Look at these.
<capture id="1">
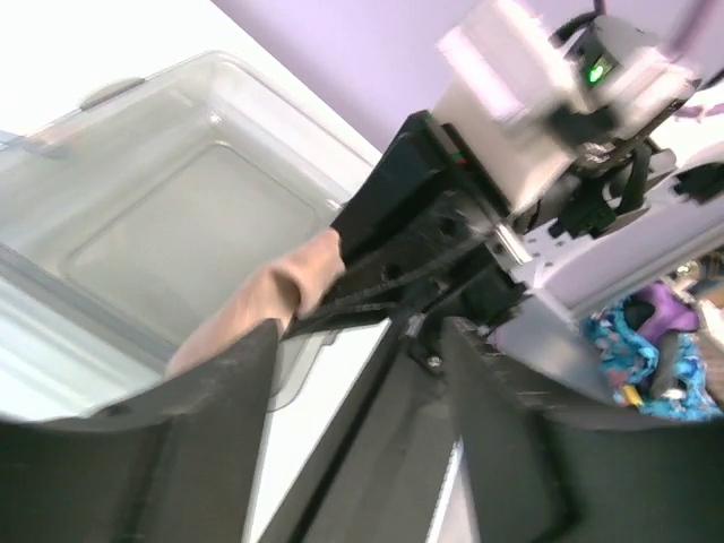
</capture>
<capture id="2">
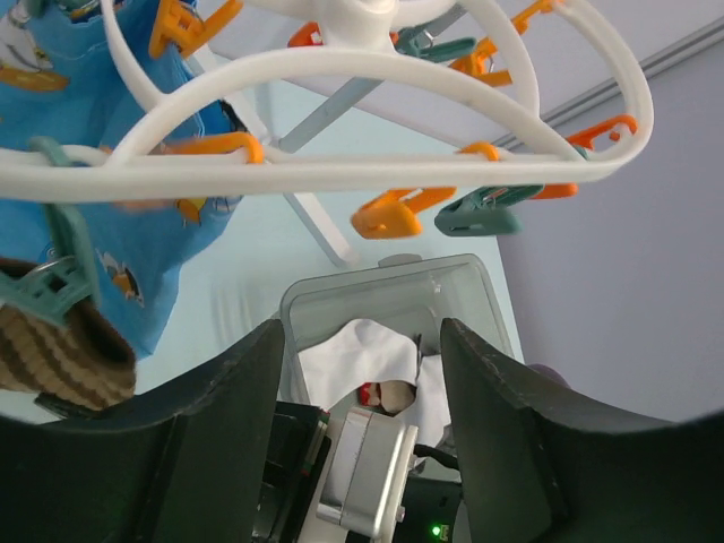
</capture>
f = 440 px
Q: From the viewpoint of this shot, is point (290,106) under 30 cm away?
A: no
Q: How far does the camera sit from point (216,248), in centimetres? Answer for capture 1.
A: It's 52.7 cm away.
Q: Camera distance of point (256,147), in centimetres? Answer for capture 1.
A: 65.1 cm.
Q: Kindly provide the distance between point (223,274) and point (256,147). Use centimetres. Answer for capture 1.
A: My estimate is 23.4 cm.
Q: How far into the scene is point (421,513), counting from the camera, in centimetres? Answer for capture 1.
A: Estimated at 47.6 cm.
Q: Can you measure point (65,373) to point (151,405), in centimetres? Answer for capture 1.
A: My estimate is 35.9 cm.
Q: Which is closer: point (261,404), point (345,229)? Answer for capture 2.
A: Point (261,404) is the nearer one.
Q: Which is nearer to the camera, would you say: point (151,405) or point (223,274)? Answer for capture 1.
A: Point (151,405) sits closer.
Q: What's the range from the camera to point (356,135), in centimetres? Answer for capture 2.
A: Around 76.4 cm.
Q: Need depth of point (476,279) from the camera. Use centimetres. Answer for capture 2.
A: Around 75.2 cm.
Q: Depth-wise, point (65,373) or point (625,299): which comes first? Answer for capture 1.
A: Point (65,373) is closest.
